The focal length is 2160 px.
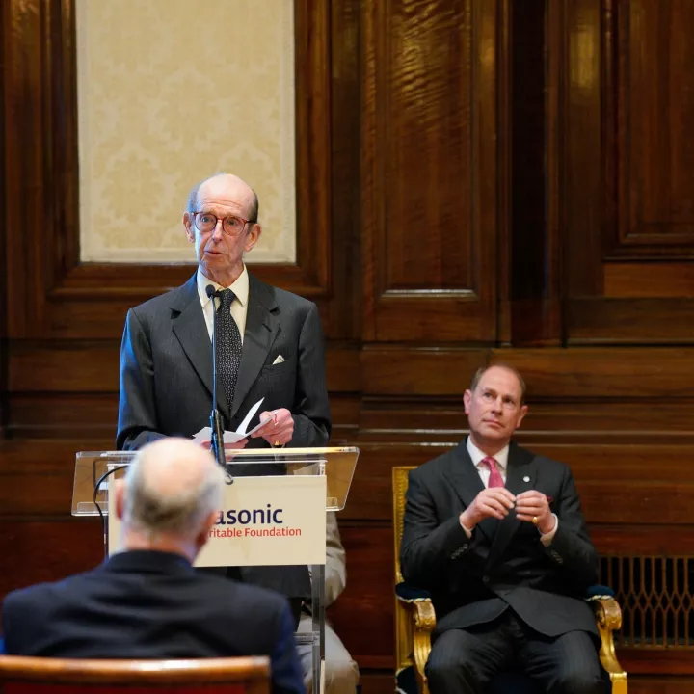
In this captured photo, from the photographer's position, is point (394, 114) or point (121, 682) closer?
point (121, 682)

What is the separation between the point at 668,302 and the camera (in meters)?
8.63

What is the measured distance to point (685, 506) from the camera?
8136 millimetres

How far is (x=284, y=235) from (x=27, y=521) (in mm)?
1538

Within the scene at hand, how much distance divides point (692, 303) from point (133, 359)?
3.19 m

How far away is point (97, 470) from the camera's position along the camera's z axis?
5305 millimetres

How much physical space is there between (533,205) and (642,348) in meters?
0.75

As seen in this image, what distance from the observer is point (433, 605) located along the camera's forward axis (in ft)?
23.4

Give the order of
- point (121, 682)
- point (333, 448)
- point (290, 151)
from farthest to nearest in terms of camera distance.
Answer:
point (290, 151)
point (333, 448)
point (121, 682)

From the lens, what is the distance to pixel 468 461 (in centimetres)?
742

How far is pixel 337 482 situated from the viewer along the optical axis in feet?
17.6

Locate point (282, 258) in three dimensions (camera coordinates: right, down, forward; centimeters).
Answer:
(-26, -36, 874)

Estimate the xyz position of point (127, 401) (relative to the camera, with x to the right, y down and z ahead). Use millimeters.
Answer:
(-610, 151, 5998)

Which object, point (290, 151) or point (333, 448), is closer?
point (333, 448)

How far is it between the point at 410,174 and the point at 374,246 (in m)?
0.32

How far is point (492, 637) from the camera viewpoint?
6.89m

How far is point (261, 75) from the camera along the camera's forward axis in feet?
28.7

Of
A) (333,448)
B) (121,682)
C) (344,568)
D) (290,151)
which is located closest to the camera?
(121,682)

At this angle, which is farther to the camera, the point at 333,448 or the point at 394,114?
the point at 394,114

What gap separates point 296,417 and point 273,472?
21.3 inches

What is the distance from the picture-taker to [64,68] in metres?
8.77

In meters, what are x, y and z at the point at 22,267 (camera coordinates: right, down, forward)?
(-1.32, -0.32, 8.80)

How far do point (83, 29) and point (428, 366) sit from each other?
1.98 meters
